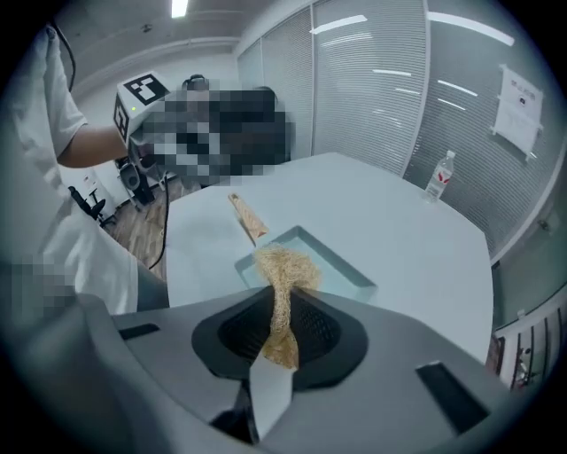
Question: For the log: distance between pixel (403, 276) and pixel (340, 288)?
[1] 22.0 centimeters [2] 3.8 centimeters [3] 12.3 centimeters [4] 6.9 centimeters
Answer: [3] 12.3 centimeters

Question: What's the camera's distance to pixel (244, 213)?
[1] 51.6 centimeters [2] 25.0 centimeters
Answer: [2] 25.0 centimeters

Question: I'd like the distance from the camera to pixel (394, 277).
[1] 30.2 centimeters [2] 11.4 centimeters [3] 7.0 centimeters [4] 18.6 centimeters
Answer: [4] 18.6 centimeters

